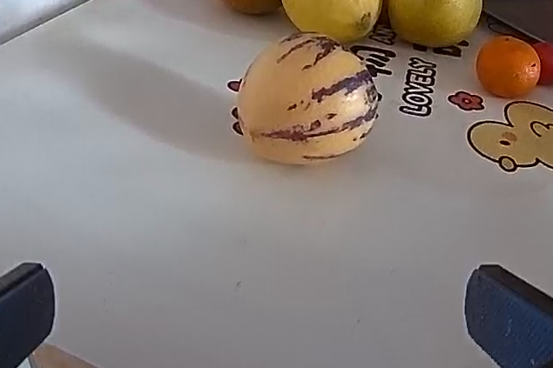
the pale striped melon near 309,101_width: 2.0in.
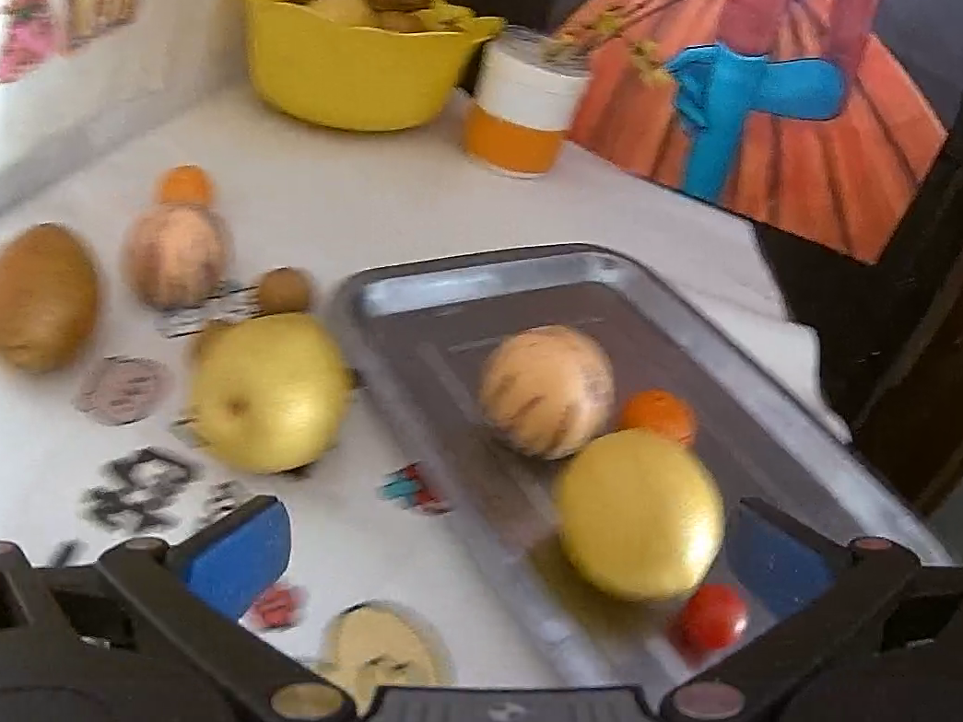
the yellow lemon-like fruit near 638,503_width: 2.2in.
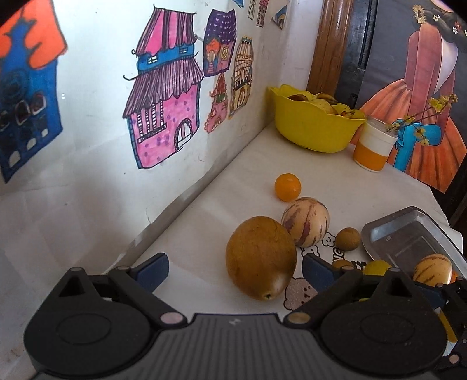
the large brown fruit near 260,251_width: 2.1in.
